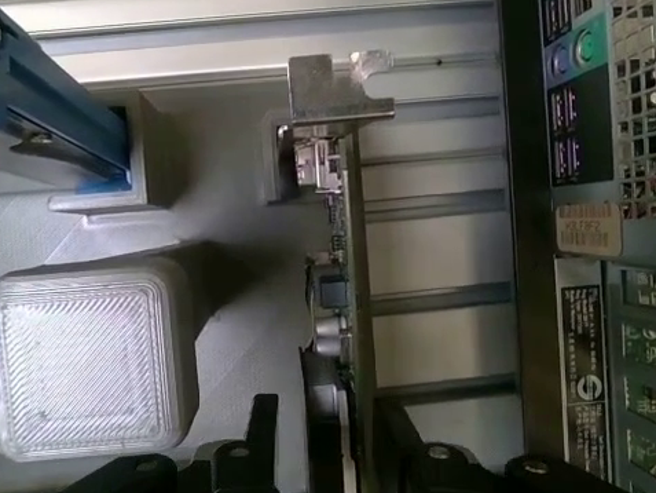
Depth-wise, the gpu at pixel <344, 278> or the point at <563, 8>: which comes first?
Answer: the gpu at pixel <344, 278>
How far are the silver bracket at pixel <329, 94> and the gpu at pixel <344, 278> from each other?
Answer: 60 millimetres
From where the camera is, is the point at <428, 263> the more distant one compared to the silver bracket at pixel <329, 94>?
Answer: yes
